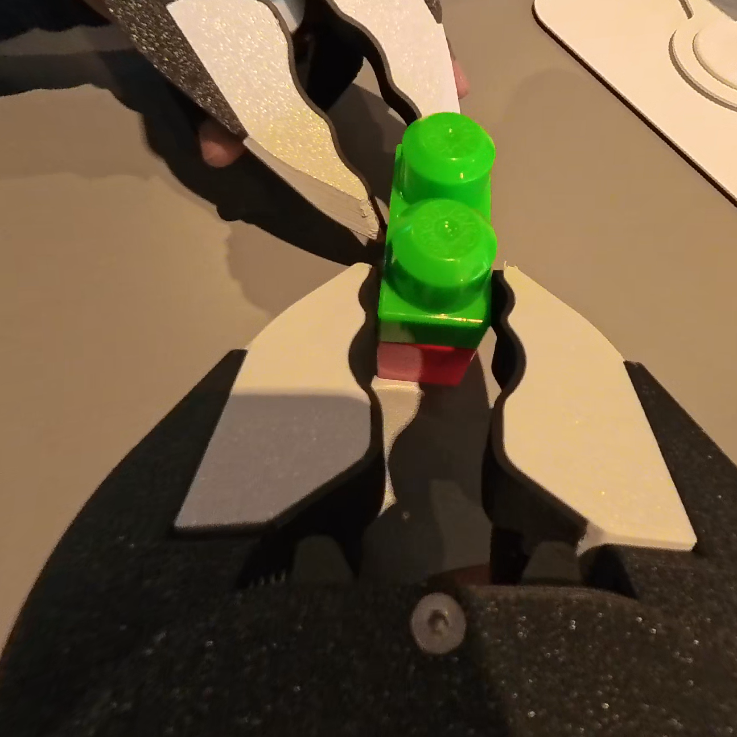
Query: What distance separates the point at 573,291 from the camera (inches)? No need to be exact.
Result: 7 inches
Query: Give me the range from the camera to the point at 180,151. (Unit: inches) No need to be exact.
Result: 8 inches
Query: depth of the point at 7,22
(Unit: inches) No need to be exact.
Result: 8 inches
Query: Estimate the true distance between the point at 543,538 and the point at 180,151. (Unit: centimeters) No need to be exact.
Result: 22 centimeters
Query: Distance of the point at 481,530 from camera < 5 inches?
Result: no
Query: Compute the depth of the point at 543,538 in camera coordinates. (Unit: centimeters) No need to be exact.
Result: 7 centimeters
